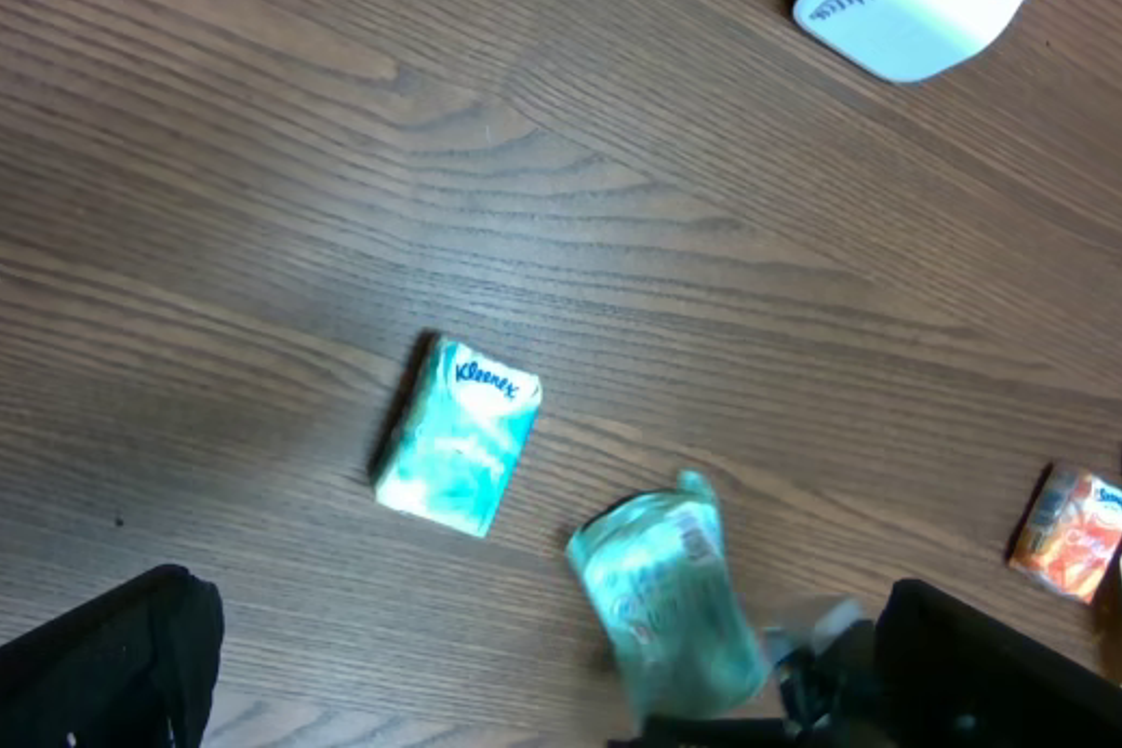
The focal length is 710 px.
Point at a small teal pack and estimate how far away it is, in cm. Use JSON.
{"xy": [444, 474], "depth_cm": 29.6}
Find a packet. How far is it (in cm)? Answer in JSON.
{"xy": [647, 554], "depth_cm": 33.7}
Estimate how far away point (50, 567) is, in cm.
27.8
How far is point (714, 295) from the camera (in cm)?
36.5
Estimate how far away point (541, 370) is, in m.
0.337
